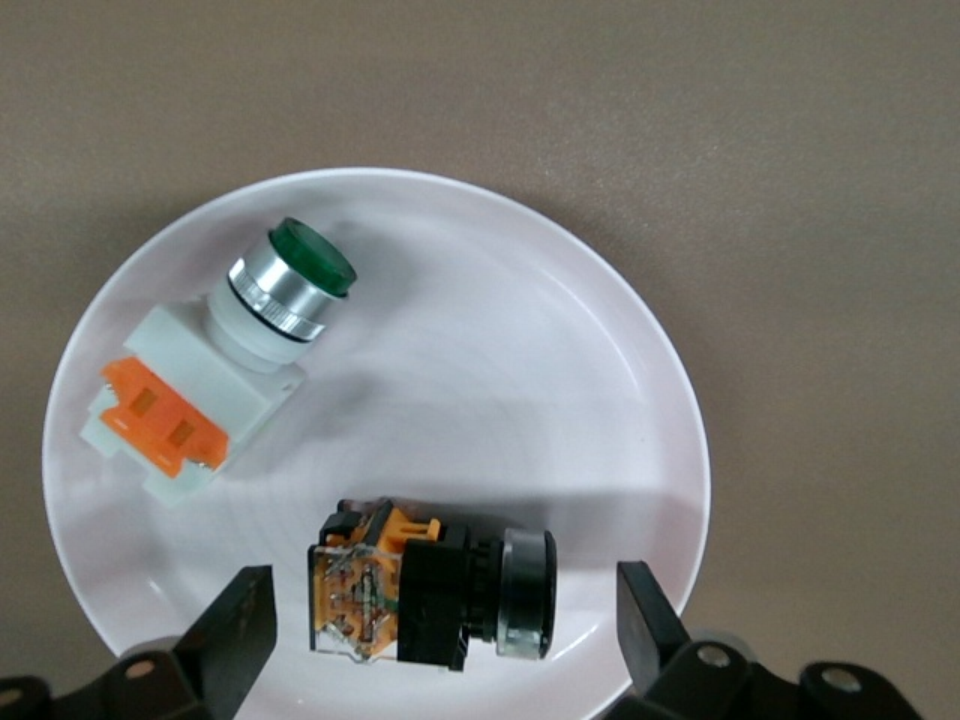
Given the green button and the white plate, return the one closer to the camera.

the green button

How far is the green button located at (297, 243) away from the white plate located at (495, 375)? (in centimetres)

around 6.4 cm

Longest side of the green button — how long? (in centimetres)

around 2.2 cm

